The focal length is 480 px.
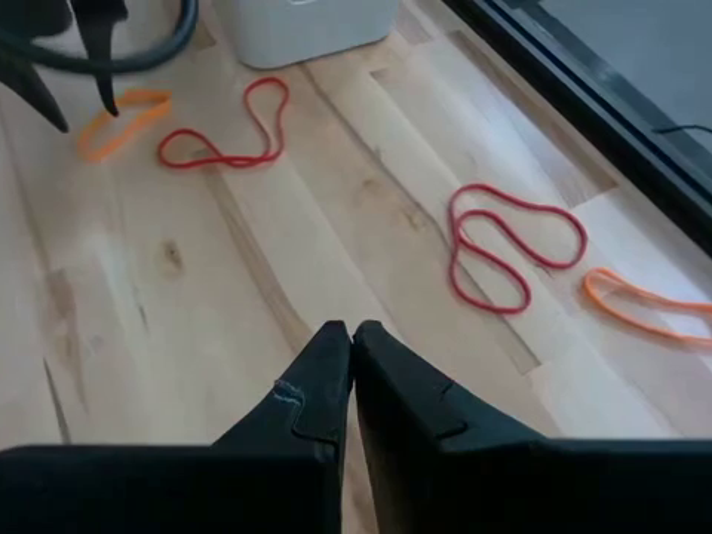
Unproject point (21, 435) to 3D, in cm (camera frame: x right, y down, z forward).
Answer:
(-16.5, 8.4, 22.3)

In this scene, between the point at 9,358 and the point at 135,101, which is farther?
the point at 135,101

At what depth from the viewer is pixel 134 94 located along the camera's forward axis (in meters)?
0.335

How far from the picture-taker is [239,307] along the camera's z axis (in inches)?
10.36

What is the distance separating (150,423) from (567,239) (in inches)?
9.96

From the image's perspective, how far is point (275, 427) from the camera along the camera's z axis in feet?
0.199

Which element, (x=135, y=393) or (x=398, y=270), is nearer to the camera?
(x=135, y=393)

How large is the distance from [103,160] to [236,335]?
15.8 cm

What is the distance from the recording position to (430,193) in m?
0.307

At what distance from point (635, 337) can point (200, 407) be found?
230 mm

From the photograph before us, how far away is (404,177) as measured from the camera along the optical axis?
0.312 m

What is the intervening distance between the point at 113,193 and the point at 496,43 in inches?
11.70

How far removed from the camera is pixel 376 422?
0.275ft

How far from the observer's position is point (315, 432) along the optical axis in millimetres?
60

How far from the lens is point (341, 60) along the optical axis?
0.361 m

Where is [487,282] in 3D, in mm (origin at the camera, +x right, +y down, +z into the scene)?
(73, 9, 279)

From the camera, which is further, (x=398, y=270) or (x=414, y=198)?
(x=414, y=198)

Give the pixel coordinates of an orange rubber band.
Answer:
[663,303]
